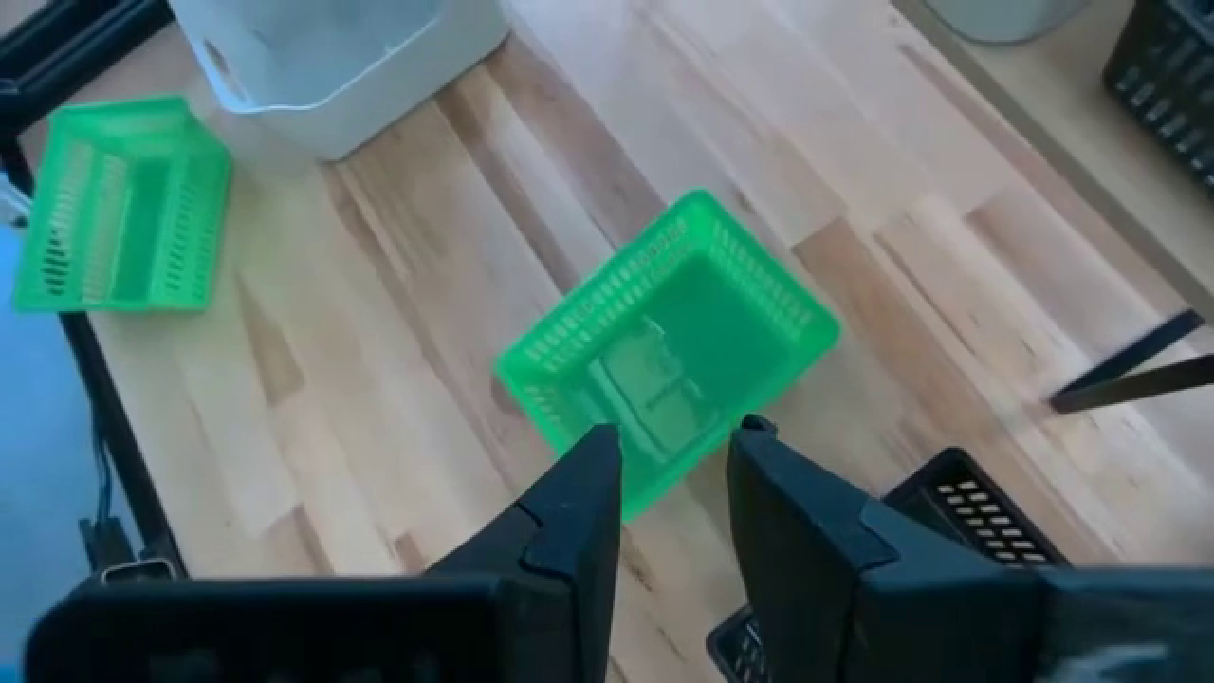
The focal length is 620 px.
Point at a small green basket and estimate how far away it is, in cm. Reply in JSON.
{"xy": [685, 334], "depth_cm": 38.3}
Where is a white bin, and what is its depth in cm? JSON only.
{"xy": [323, 67], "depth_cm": 47.9}
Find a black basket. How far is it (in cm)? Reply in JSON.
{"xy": [951, 496], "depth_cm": 32.3}
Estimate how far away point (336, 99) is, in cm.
40.6
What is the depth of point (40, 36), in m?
0.531
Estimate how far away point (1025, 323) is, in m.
0.349
